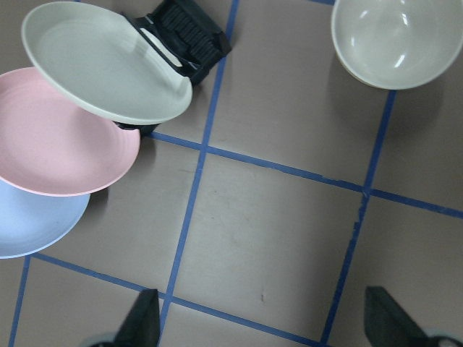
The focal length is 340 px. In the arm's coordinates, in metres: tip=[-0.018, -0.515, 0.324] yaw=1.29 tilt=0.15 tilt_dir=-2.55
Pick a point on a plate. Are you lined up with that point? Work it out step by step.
Plate: at (85, 48)
Spot straight below the gripper: (270, 209)
Offset right in the image ≈ -0.221 m
Offset up in the image ≈ 0.212 m
Image right, in the arm's axes = (cos(yaw), sin(yaw)) = (cos(1.29), sin(1.29)) = (0.277, 0.961)
Image up, in the arm's axes = (-sin(yaw), cos(yaw)) = (-0.961, 0.277)
Move = offset right × image right + offset up × image up = -0.221 × (0.277, 0.961) + 0.212 × (-0.961, 0.277) = (-0.265, -0.154) m
Target = tip + move = (-0.018, -0.515) + (-0.265, -0.154) = (-0.283, -0.669) m
Length of the move = √((-0.265)² + (-0.154)²) = 0.306 m
Lined up (within 0.02 m)? 0.306 ≥ 0.02, so no
